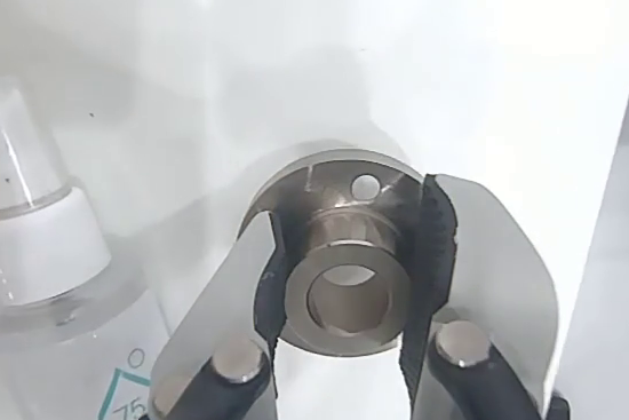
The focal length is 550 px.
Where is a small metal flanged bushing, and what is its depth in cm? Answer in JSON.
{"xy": [343, 206], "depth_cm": 12.8}
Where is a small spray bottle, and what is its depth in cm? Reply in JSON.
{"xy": [73, 327], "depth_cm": 12.4}
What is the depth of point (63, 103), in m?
0.134
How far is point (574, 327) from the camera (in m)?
0.945
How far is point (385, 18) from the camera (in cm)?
13.4
